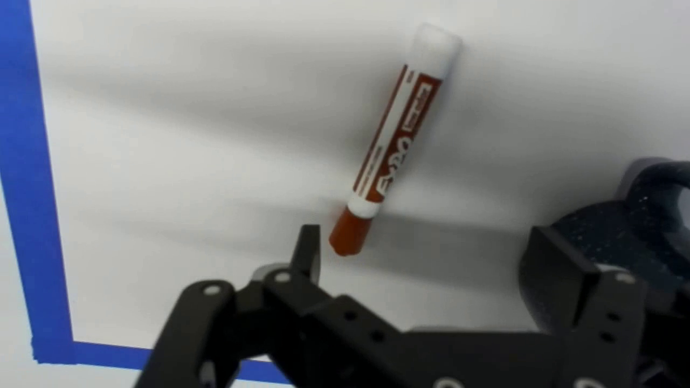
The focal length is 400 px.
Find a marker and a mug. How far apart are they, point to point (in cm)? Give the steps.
Marker: at (396, 140), depth ~ 17.7 cm
Mug: at (598, 226), depth ~ 20.8 cm
Difference across the image ~ 11.7 cm
Depth difference = 20.8 - 17.7 = 3.1 cm
Distance = sqrt(difference across the image**2 + depth difference**2) = sqrt(11.7**2 + 3.1**2) = 12.1 cm
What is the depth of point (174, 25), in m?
0.161
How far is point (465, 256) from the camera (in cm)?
24.1
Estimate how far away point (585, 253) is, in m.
0.203
